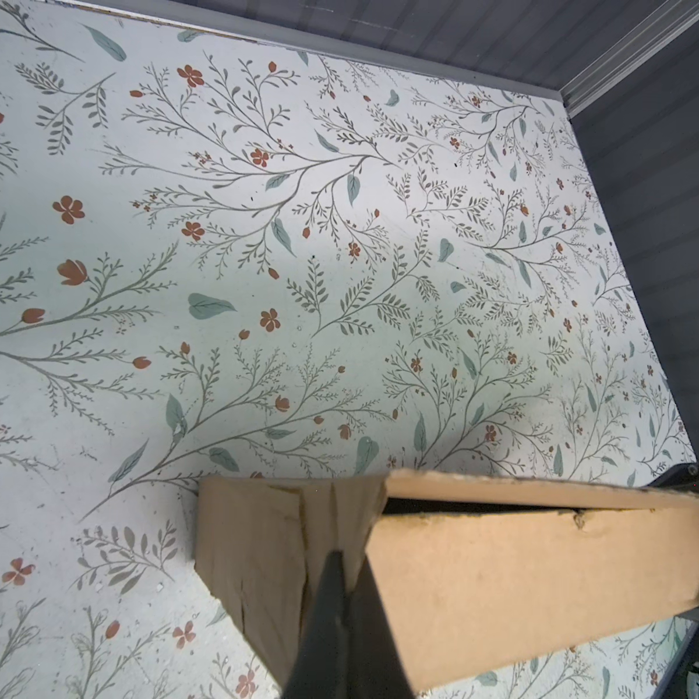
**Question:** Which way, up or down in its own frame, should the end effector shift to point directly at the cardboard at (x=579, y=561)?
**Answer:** For pointing at the cardboard at (x=579, y=561), the required vertical shift in the end effector's frame is down.

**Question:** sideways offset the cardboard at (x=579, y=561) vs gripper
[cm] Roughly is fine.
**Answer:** The side offset from the fingertips to the cardboard at (x=579, y=561) works out to 10 cm right.

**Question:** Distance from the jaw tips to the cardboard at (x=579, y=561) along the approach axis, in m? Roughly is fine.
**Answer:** Projected onto the approach axis, the distance from the fingertips to the cardboard at (x=579, y=561) comes to 0.05 m.

